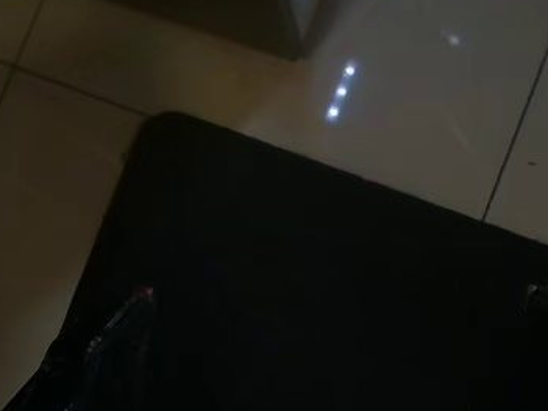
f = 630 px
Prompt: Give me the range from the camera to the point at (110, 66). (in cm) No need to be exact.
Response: 81

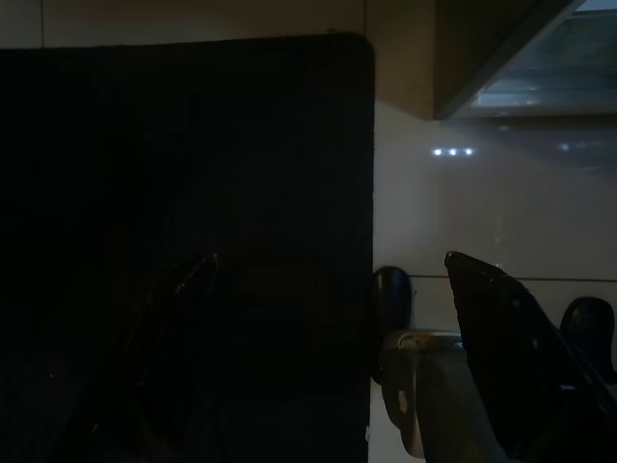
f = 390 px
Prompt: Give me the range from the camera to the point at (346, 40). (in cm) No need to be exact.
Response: 64

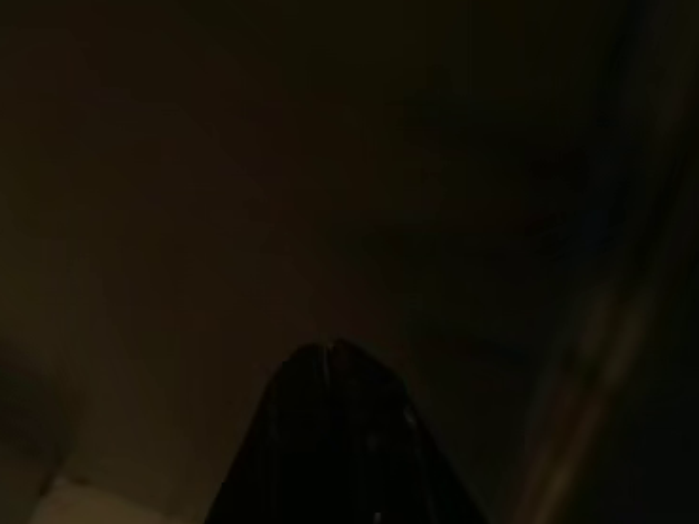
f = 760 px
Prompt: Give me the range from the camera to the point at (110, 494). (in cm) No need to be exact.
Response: 86

